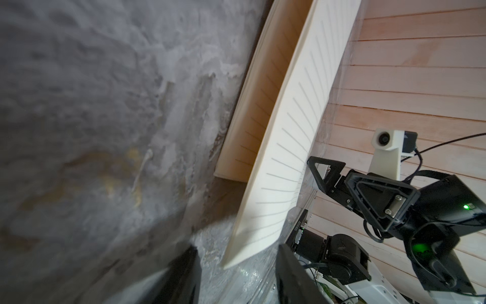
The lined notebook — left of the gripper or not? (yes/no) No
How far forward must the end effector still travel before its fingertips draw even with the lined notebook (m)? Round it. About 0.02 meters
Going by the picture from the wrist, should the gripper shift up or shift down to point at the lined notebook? Up
